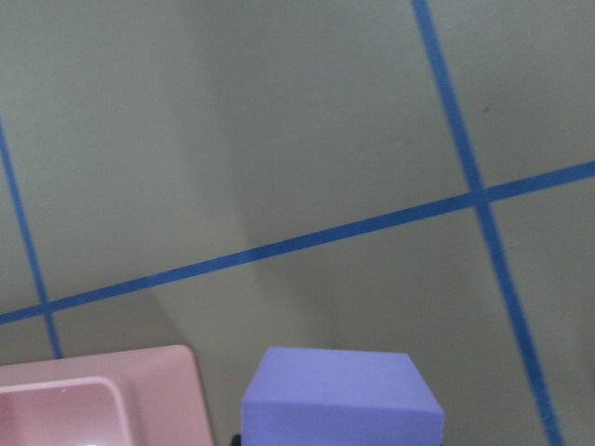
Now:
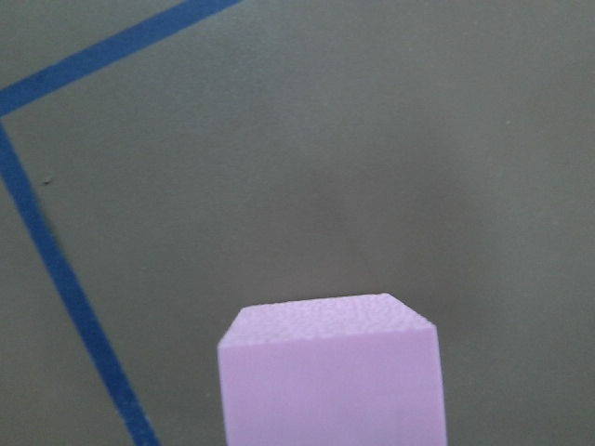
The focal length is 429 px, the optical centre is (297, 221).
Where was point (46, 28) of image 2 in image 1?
[528, 149]
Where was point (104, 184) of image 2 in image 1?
[547, 255]
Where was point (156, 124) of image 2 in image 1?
[593, 223]
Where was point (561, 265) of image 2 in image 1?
out of view
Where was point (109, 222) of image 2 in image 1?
[545, 279]
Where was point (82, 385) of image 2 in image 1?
[504, 373]
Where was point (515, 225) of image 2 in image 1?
out of view
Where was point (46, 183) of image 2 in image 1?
[507, 246]
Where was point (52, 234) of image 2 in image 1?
[505, 278]
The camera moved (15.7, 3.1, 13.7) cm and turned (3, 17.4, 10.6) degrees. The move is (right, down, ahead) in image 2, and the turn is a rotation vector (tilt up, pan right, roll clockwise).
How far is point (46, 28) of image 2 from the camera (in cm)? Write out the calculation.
Match in image 1: (528, 149)
Lens distortion: small
Without the rotation = (528, 149) rotated by (-3, -17.4, -10.6) degrees = (366, 152)
Shift in x = 366 - 46 = 320 px
Pixels from centre = 366 - 297 = 69 px
Depth = (focal length × move right - pixels from centre × move ahead) / shift = (429 × 15.7 - 69 × 13.7) / 320 = (6735.3 - 945.3) / 320 = 5790 / 320 = 18.1 cm
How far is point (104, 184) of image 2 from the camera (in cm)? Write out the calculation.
Match in image 1: (547, 255)
Lens distortion: small
Without the rotation = (547, 255) rotated by (-3, -17.4, -10.6) degrees = (399, 242)
Shift in x = 399 - 104 = 295 px
Pixels from centre = 399 - 297 = 102 px
Depth = (focal length × move right - pixels from centre × move ahead) / shift = (429 × 15.7 - 102 × 13.7) / 295 = (6735.3 - 1397.4) / 295 = 5337.9 / 295 = 18.1 cm
